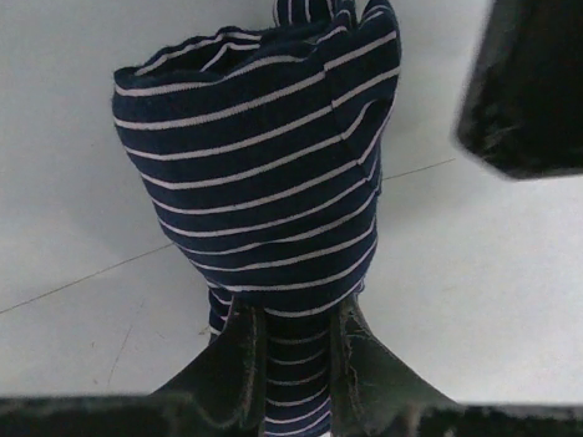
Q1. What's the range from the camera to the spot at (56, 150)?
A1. 0.158 meters

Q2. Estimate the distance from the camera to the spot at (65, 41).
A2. 0.150 meters

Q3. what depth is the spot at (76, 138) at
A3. 0.157 meters

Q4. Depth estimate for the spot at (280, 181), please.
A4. 0.112 meters

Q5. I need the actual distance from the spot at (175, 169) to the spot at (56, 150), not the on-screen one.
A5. 0.063 meters

